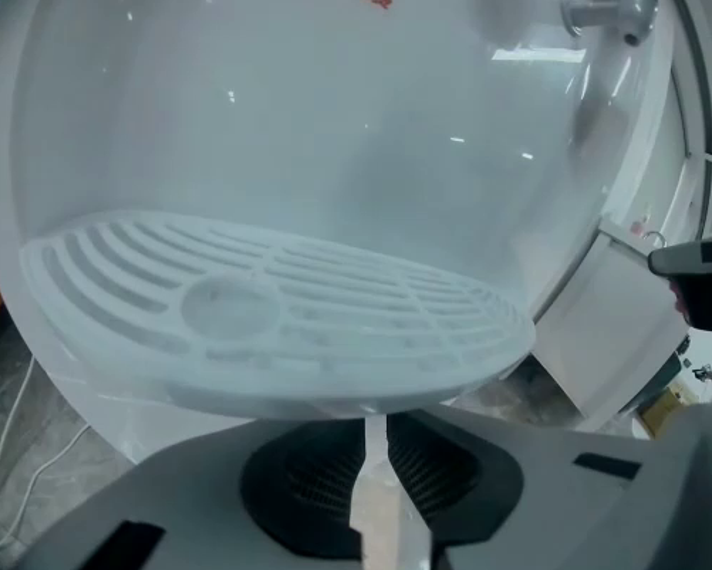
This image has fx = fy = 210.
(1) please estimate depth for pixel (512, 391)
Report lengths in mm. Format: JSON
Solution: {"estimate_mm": 740}
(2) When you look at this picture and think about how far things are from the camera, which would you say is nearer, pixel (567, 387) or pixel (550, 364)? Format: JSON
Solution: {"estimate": "pixel (567, 387)"}
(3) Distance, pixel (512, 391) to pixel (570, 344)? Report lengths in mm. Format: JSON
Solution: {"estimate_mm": 327}
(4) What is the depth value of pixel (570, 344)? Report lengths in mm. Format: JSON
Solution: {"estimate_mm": 577}
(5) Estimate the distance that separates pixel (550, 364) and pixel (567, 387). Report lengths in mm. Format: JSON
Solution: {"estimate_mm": 118}
